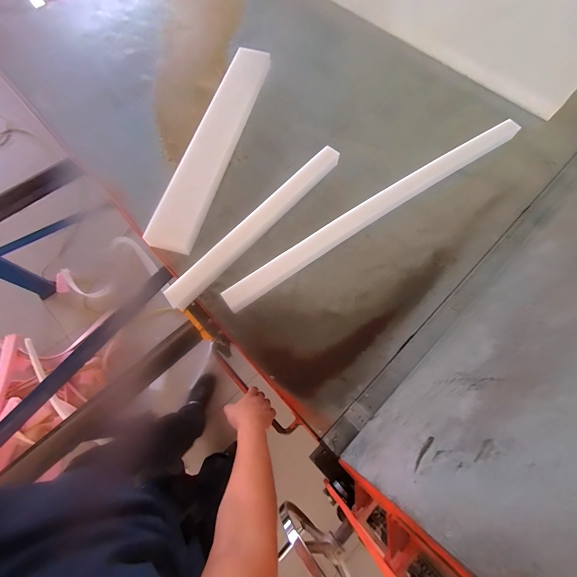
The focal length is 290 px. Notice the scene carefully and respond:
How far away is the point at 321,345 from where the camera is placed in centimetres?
73.8

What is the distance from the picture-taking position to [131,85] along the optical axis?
3.488 ft

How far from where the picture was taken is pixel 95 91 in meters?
1.046

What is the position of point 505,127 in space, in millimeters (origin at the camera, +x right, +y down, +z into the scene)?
(736, -543, 965)

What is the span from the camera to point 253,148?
105.3cm

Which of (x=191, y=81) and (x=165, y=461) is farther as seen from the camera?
(x=191, y=81)

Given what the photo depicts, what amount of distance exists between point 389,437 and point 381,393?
0.678ft

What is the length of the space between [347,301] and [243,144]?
0.675 m

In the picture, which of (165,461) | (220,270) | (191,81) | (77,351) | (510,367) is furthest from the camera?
(191,81)

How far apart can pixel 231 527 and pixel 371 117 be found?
61.12 inches

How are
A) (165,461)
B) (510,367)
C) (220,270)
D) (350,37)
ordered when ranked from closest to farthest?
(510,367) < (165,461) < (220,270) < (350,37)

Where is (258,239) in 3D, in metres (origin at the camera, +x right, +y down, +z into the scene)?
(-0.088, -0.147, 0.853)

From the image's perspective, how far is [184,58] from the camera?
3.494 feet

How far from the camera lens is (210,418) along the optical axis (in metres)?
1.243

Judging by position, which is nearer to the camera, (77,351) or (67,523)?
(67,523)

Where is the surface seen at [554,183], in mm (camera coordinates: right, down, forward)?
(872, -343, 936)

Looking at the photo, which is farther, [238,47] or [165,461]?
[238,47]

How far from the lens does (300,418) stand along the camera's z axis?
26.67 inches

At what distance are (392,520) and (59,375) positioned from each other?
965 millimetres

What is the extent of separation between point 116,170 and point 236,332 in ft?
2.900

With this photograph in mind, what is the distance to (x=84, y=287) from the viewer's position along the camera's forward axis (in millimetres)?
1447

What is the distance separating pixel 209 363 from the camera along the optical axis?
1371mm

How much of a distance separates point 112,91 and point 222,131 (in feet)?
1.689
